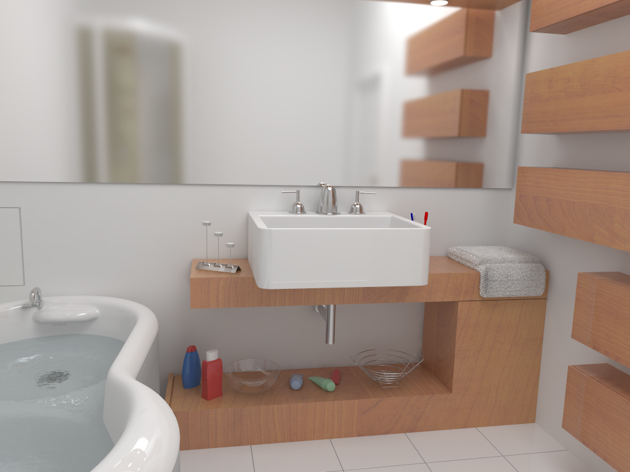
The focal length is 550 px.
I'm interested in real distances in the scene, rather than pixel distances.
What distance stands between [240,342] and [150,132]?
1018 millimetres

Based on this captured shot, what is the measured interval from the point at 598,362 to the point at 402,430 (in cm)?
84

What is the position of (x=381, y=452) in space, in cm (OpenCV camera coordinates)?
(27, 88, 221)

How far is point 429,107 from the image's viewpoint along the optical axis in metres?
2.52

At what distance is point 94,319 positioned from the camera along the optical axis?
2.24 metres

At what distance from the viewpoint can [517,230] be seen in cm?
262

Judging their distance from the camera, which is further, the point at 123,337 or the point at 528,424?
the point at 528,424

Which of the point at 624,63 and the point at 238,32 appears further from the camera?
the point at 238,32

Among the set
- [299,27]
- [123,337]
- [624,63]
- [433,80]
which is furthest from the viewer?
[433,80]

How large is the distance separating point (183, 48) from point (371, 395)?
1666mm

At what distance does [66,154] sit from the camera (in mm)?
2248

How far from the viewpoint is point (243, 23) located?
2299 millimetres

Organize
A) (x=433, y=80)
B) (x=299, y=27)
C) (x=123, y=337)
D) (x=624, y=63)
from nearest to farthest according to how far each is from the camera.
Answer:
(x=624, y=63) → (x=123, y=337) → (x=299, y=27) → (x=433, y=80)

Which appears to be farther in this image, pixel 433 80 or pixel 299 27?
pixel 433 80

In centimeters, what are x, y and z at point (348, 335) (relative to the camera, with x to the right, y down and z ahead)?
(16, 48, 263)

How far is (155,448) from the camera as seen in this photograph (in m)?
1.03

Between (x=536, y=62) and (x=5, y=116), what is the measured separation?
89.6 inches

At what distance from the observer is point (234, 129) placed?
7.75 ft

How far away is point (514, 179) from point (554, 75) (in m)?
0.66

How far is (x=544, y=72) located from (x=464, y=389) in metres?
1.36

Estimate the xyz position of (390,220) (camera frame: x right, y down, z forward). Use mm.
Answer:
(338, -70, 2429)

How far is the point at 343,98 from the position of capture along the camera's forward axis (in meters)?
2.43

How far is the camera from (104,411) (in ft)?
5.01
